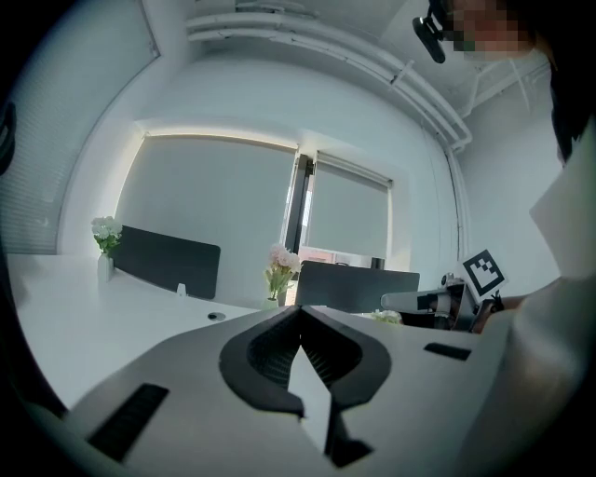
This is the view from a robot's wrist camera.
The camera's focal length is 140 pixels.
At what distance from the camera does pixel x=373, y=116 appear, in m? ~0.876 m
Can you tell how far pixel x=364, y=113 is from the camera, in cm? ~85.6 cm
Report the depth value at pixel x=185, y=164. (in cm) ~69.0 cm
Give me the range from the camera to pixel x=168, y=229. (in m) ~0.644 m
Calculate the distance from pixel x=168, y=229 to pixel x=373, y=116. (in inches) ~67.4 in
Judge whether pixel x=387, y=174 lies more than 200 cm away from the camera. No
